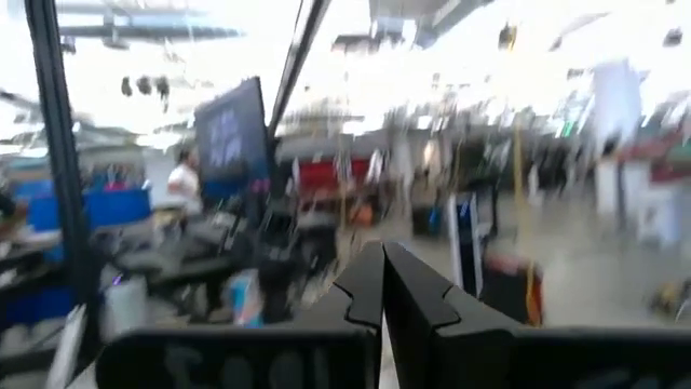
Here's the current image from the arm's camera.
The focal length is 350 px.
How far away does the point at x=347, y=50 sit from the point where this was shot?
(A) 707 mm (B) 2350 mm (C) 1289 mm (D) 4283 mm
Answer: (D)
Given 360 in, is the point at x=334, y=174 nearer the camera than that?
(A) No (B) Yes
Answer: (B)
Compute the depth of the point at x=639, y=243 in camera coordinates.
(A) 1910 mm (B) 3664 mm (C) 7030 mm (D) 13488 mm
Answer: (B)
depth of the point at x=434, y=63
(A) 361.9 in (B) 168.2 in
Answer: (B)
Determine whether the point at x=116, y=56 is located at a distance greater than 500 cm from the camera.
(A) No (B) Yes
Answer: (A)
